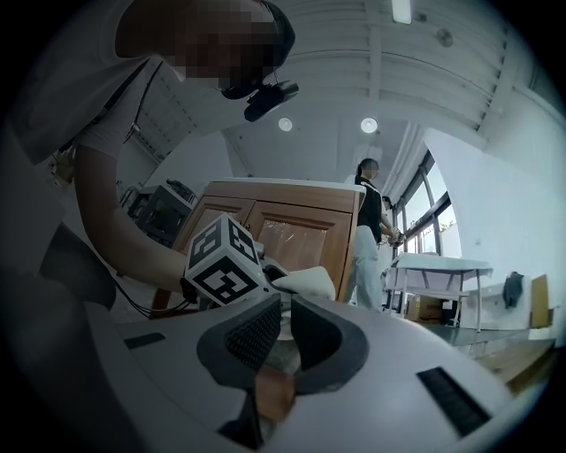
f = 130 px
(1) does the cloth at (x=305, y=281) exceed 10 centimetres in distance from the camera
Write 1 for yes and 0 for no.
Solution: 1
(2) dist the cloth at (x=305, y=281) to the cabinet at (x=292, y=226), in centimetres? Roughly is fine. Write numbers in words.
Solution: Seventeen centimetres.
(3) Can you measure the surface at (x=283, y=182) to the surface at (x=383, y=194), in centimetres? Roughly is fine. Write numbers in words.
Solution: Seven hundred thirteen centimetres.
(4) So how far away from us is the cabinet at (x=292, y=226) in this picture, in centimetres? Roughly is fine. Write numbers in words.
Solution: Thirty-five centimetres.
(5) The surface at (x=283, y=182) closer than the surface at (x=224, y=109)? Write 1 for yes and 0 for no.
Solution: 1
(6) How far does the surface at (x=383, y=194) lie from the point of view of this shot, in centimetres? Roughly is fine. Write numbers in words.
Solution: Five hundred fifty-three centimetres.
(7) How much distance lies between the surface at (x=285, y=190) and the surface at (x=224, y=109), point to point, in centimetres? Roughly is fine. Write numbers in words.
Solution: Three hundred centimetres.
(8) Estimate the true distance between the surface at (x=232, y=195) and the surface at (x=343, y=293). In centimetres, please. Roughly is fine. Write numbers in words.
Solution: Forty-six centimetres.
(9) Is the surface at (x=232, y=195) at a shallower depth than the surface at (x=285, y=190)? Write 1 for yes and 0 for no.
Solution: 0
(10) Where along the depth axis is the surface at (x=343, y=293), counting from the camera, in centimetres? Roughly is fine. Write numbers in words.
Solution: Twenty-four centimetres.
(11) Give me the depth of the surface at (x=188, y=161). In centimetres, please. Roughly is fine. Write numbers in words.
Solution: Two hundred ninety-three centimetres.
